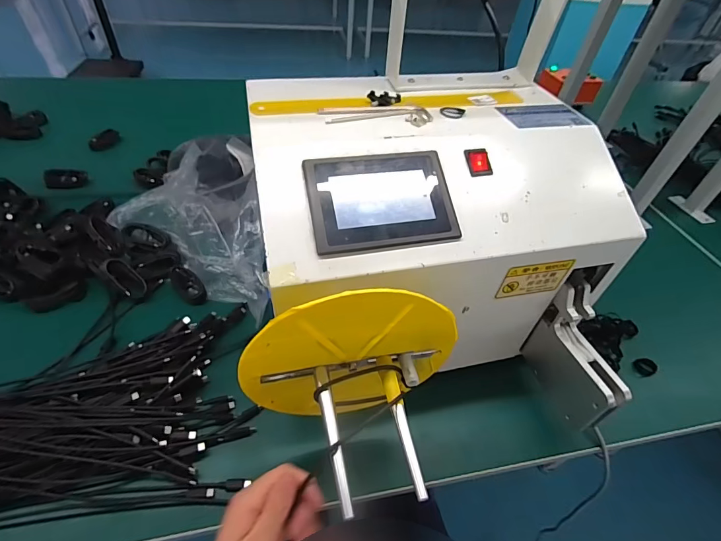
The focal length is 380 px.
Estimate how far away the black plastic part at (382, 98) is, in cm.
44.6
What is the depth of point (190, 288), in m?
0.587
